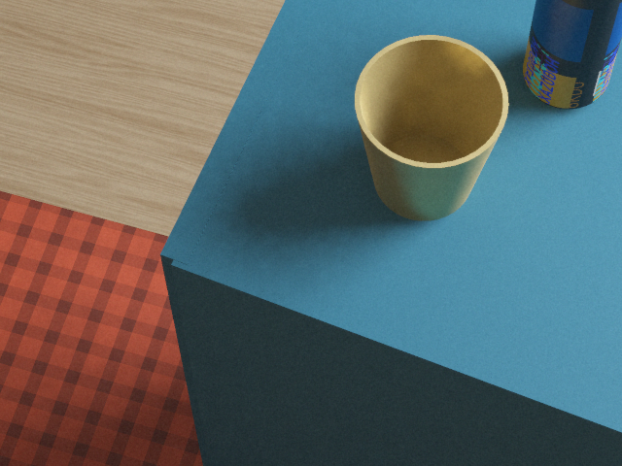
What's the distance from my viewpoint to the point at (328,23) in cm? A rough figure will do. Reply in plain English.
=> From where the picture was taken, the point at (328,23) is about 107 cm away.
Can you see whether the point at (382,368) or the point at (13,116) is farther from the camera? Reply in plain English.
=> In this photo, of the point at (382,368) and the point at (13,116), the more distant one is the point at (13,116).
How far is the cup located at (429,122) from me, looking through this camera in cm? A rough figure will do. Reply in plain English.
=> The cup located at (429,122) appears at a camera distance of 103 cm.
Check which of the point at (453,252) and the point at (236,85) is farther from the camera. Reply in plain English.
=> Comparing the point at (236,85) and the point at (453,252), the more distant object is the point at (236,85).
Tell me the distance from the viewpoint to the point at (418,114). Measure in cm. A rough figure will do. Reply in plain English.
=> Along the camera's viewing axis, the point at (418,114) is 102 cm out.
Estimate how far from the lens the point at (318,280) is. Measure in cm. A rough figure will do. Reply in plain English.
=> From where the picture was taken, the point at (318,280) is about 100 cm away.
